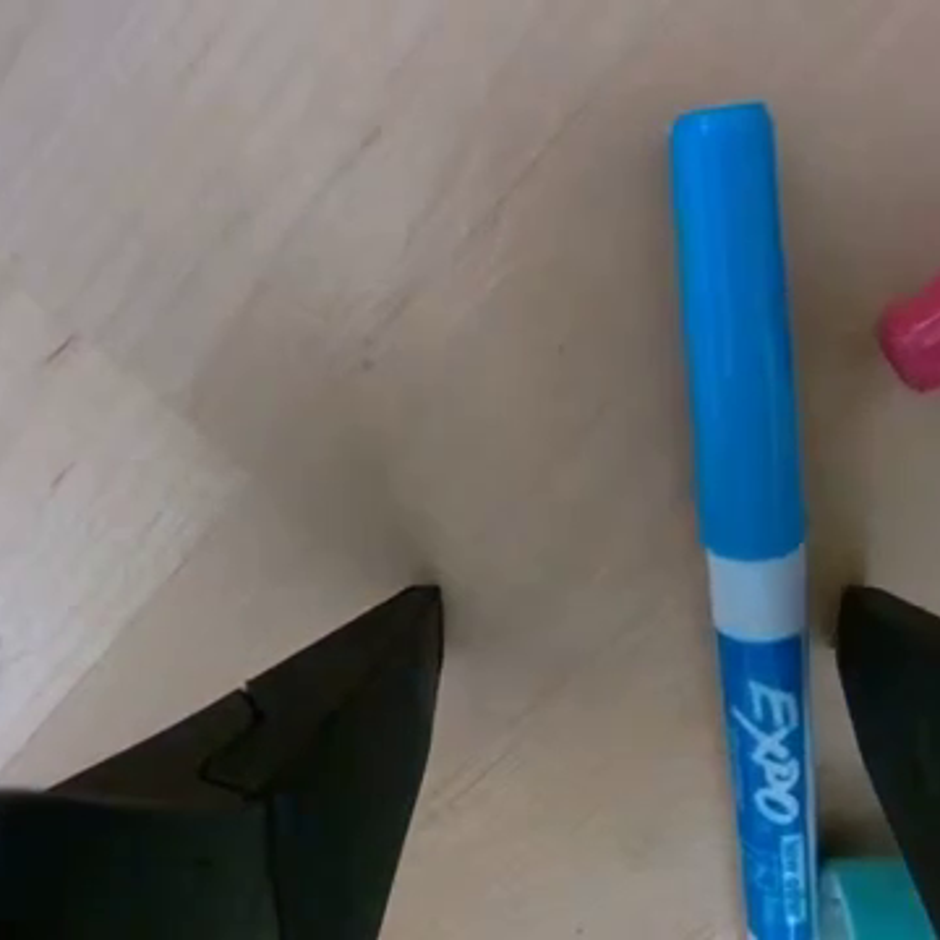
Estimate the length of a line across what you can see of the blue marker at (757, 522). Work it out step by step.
Real span ≈ 1.1 cm
Endpoints: (702, 527), (806, 518)
Apparent span = sqrt((806 - 702)^2 + (527 - 518)^2) = 104 px
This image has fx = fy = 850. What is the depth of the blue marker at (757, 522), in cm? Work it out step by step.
Depth = focal length * real span / apparent span = 850 * 1.1 / 104 = 9.0 cm
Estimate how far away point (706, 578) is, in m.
0.10
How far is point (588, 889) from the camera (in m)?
0.12
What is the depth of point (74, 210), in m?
0.09
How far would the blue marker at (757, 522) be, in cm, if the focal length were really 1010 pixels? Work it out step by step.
Depth = focal length * real span / apparent span = 1010 * 1.1 / 104 = 10.7 cm
